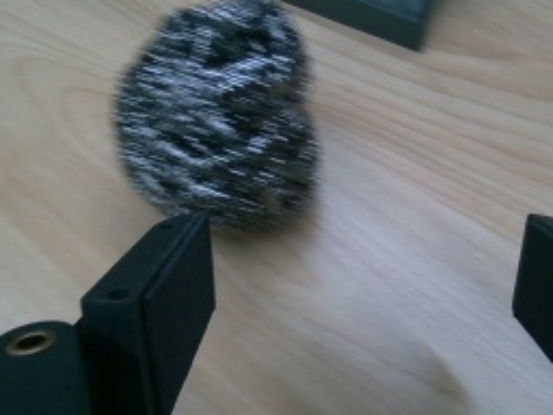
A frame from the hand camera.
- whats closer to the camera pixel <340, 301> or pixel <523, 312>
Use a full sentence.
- In the depth comparison of pixel <340, 301> and pixel <523, 312>, the closer one is pixel <523, 312>.
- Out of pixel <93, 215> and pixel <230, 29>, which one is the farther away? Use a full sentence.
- Of pixel <93, 215> and pixel <230, 29>, the one sitting further away is pixel <93, 215>.
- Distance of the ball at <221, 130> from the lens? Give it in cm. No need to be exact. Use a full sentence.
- Relative to the camera, the ball at <221, 130> sits at a depth of 12 cm.
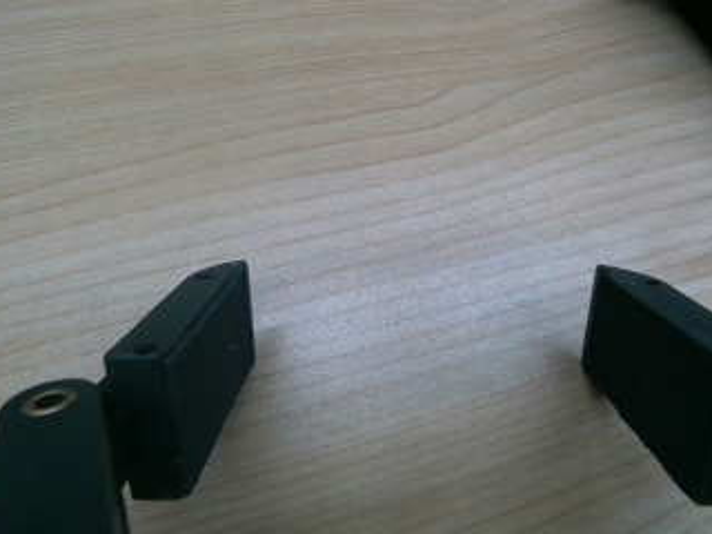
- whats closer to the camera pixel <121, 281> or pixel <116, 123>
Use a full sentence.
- In the depth comparison of pixel <121, 281> and pixel <116, 123>, the closer one is pixel <121, 281>.
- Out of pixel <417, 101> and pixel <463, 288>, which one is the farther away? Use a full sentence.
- Of pixel <417, 101> and pixel <463, 288>, the one sitting further away is pixel <417, 101>.
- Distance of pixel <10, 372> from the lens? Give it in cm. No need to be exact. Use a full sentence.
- Relative to the camera, pixel <10, 372> sits at a depth of 11 cm.
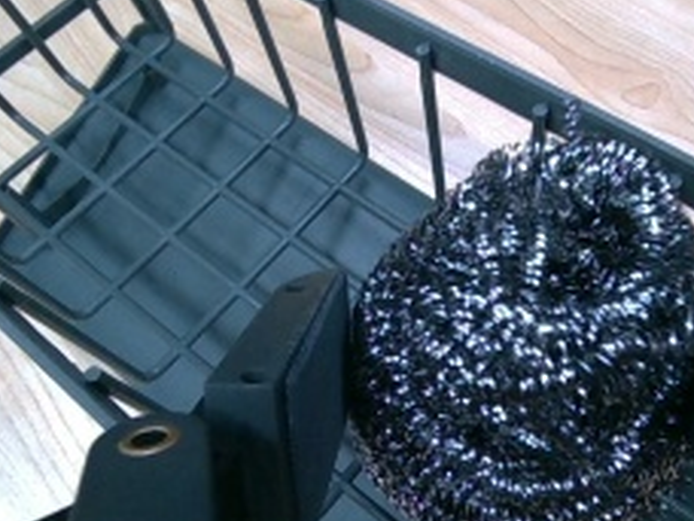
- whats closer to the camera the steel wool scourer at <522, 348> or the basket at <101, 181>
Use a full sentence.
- In the depth comparison of the steel wool scourer at <522, 348> and the basket at <101, 181>, the closer one is the steel wool scourer.
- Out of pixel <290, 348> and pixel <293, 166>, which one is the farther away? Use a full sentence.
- Of pixel <290, 348> and pixel <293, 166>, the one sitting further away is pixel <293, 166>.
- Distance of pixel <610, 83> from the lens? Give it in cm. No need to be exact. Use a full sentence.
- Relative to the camera, pixel <610, 83> sits at a depth of 24 cm.
